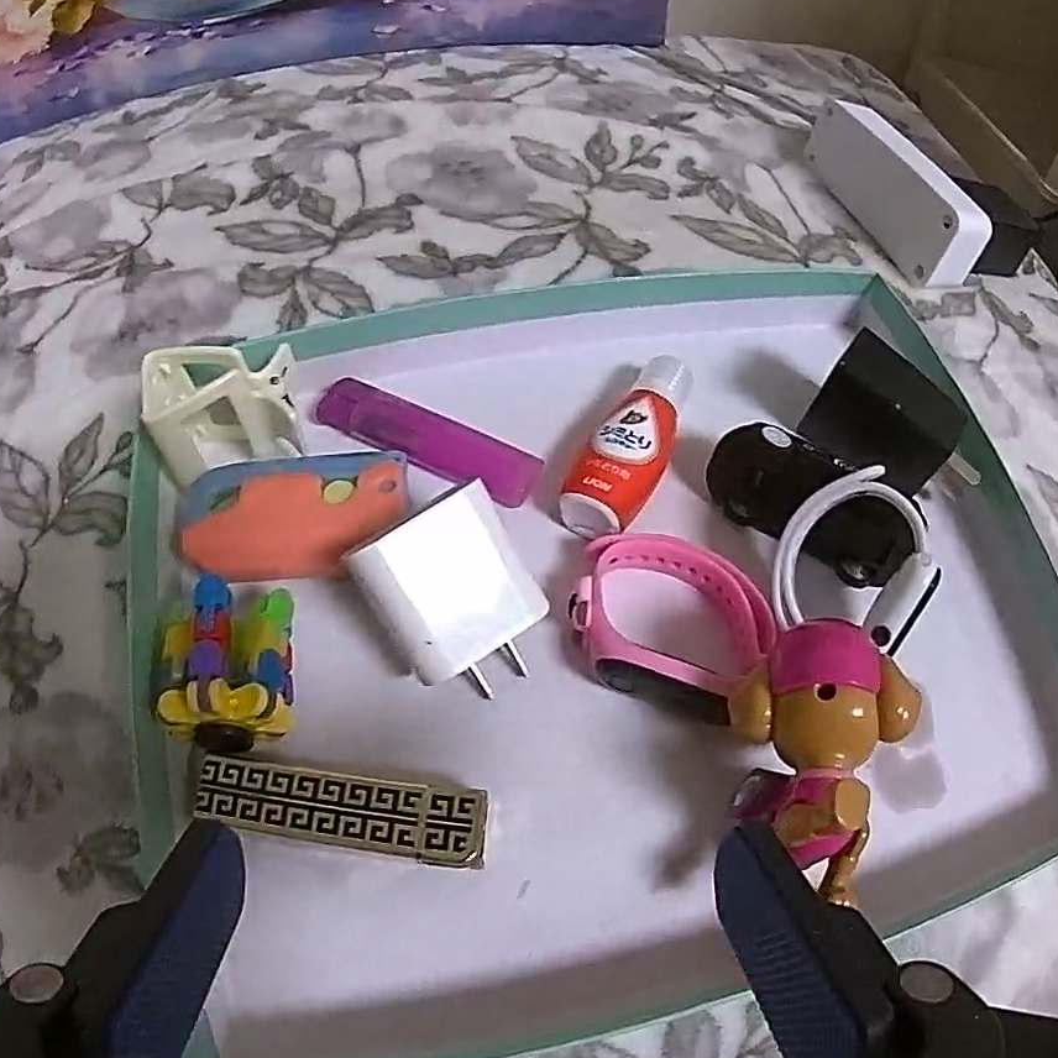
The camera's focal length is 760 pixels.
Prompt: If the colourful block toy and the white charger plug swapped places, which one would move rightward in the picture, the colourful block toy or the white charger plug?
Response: the colourful block toy

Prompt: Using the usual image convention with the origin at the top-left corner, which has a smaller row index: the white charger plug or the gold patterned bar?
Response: the white charger plug

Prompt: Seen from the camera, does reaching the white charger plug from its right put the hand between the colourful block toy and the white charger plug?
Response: no

